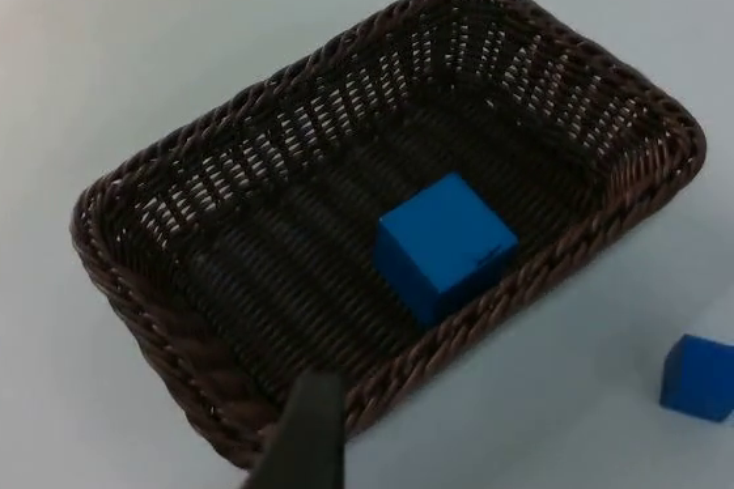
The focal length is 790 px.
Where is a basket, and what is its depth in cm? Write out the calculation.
Pixel: (291, 77)
Opposite edges: (149, 361), (604, 49)
Apparent size = √((604 − 149)² + (361 − 49)²) = 552 px
Physical size ≈ 29.5 cm
Distance from the camera = focal length × physical size / apparent size = 790 × 29.5 / 552 = 42.2 cm
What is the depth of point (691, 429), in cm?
39.3
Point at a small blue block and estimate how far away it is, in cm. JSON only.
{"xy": [698, 375], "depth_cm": 38.0}
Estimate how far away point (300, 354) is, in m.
0.42
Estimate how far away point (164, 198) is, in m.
0.44
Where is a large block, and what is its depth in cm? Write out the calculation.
Pixel: (445, 246)
Opposite edges: (390, 285), (491, 210)
Apparent size = √((491 − 390)² + (285 − 210)²) = 126 px
Physical size ≈ 6.7 cm
Distance from the camera = focal length × physical size / apparent size = 790 × 6.7 / 126 = 42.0 cm
